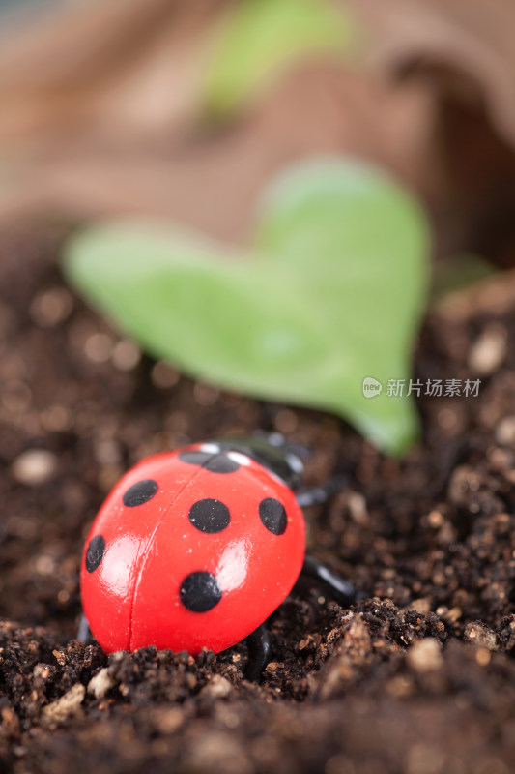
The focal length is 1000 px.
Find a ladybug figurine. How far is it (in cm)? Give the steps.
Pixel: (200, 550)
Endpoints: (78, 634), (335, 483)
Apparent size = sqrt((335 - 78)^2 + (634 - 483)^2) = 298 px
True size: about 1.3 cm
Depth = focal length * true size / apparent size = 1000 * 1.3 / 298 = 4.4 cm
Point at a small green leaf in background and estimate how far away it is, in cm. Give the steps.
Pixel: (279, 295)
Endpoints: (68, 275), (421, 307)
Apparent size = sqrt((421 - 68)^2 + (307 - 275)^2) = 354 px
True size: about 2.2 cm
Depth = focal length * true size / apparent size = 1000 * 2.2 / 354 = 6.2 cm
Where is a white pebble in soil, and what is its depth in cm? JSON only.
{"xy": [488, 350], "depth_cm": 5.9}
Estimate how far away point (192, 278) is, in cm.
6.1
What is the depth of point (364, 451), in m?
0.06
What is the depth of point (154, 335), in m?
0.06
